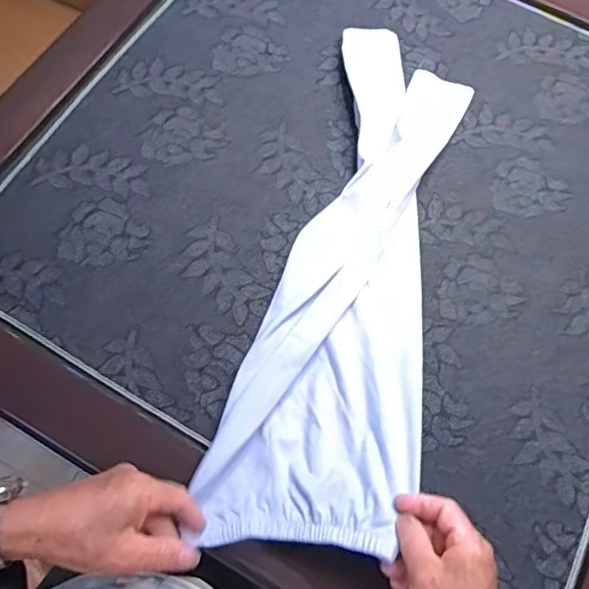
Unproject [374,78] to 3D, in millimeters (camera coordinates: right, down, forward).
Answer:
(109, -295, 744)

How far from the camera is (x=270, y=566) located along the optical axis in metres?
0.735

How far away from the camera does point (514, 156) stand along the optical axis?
2.401ft

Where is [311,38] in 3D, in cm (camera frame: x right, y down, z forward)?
(2.5, -37.1, 79.0)

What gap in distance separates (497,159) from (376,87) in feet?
0.622

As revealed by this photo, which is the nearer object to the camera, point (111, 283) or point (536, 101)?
point (111, 283)

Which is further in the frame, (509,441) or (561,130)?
(561,130)

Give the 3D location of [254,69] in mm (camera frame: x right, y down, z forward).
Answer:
(-57, -318, 769)

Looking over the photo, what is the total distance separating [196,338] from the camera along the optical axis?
62.4cm

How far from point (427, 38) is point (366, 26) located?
0.094m

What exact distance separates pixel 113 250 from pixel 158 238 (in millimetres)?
56

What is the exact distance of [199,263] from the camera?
0.659 m

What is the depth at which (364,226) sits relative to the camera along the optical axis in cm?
63.3

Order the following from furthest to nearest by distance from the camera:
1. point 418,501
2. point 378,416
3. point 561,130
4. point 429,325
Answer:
point 561,130, point 429,325, point 378,416, point 418,501

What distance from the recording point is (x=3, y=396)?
2.539 feet

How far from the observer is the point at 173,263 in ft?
2.158

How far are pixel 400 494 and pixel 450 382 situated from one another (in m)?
0.155

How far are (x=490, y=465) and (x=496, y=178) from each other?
1.204 feet

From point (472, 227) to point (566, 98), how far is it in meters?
0.267

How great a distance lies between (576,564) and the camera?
1.826 feet

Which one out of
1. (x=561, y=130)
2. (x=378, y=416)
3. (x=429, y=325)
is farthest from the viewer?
(x=561, y=130)

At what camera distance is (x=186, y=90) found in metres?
0.751
